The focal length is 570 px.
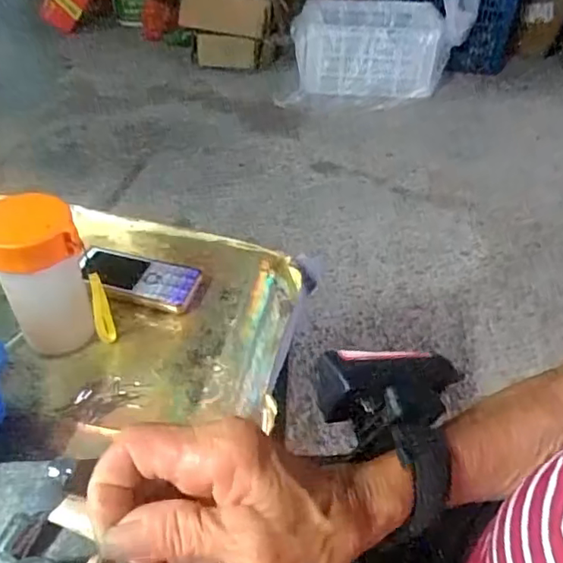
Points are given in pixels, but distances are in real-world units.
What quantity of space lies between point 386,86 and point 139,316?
1.933 m

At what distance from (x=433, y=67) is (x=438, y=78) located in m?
0.048

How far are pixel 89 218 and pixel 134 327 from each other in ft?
0.512

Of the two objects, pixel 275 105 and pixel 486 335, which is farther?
pixel 275 105

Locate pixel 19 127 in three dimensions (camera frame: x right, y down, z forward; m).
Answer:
(-0.780, -0.459, 1.695)

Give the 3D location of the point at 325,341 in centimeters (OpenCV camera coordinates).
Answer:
(10.1, 13.9, 132.6)

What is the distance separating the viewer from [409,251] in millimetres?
1527

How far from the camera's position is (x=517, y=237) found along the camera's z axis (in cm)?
159.4

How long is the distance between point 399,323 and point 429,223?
1.336 ft

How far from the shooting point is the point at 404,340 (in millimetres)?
1326

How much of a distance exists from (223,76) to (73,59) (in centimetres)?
58.1

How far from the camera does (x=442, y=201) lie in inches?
68.42

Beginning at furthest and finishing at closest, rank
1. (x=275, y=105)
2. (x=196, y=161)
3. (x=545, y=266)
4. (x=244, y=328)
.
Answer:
(x=275, y=105)
(x=196, y=161)
(x=545, y=266)
(x=244, y=328)

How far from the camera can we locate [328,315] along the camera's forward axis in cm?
135.0

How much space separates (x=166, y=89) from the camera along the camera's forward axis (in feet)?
7.569

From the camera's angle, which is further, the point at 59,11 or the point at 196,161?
the point at 59,11

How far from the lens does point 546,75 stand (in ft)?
7.683

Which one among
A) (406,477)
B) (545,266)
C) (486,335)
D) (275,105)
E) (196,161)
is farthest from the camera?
(275,105)

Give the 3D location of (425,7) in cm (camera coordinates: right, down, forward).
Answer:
(58.6, -111.7, 232.2)

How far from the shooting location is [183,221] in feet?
5.309

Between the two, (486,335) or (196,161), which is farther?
(196,161)

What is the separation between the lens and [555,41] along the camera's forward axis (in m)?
2.477

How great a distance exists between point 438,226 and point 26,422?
136.3 centimetres
